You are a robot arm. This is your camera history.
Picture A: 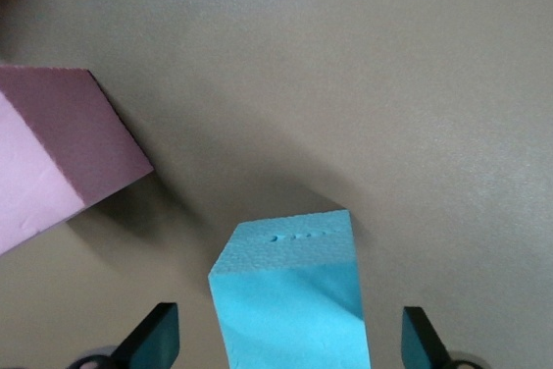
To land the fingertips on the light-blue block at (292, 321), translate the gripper 0.1 cm to the right, 0.8 cm up and 1.2 cm back.
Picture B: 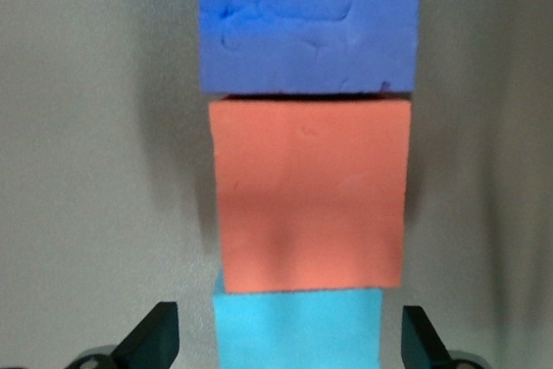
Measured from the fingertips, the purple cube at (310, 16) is 12.4 cm away.
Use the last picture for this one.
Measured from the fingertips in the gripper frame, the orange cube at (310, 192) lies 0.9 cm to the right, 6.2 cm up and 3.9 cm back.
